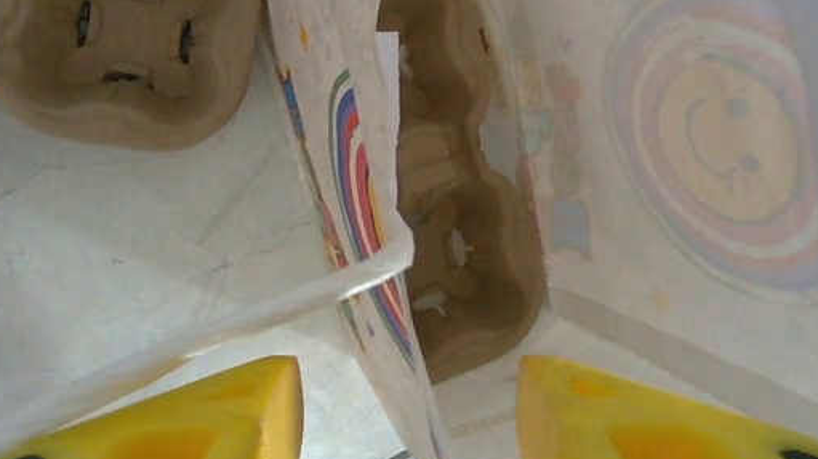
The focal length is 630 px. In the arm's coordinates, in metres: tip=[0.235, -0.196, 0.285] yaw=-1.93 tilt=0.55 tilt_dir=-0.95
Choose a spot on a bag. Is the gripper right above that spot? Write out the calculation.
Bag: pixel (581, 71)
Going straight down, the gripper lands at: (248, 215)
Offset right in the image ~ 0.130 m
Offset up in the image ~ 0.069 m
Image right, in the arm's axes = (cos(yaw), sin(yaw)) = (cos(-1.93), sin(-1.93)) = (-0.352, -0.936)
Image up, in the arm's axes = (-sin(yaw), cos(yaw)) = (0.936, -0.352)
Move = offset right * image right + offset up * image up = 0.130 * (-0.352, -0.936) + 0.069 * (0.936, -0.352) = (0.019, -0.146) m
Goal = tip + move = (0.235, -0.196) + (0.019, -0.146) = (0.254, -0.342) m
Distance to move = sqrt(0.019**2 + (-0.146)**2) = 0.147 m
Lined up (within 0.02 m)? 0.147 >= 0.02, so no
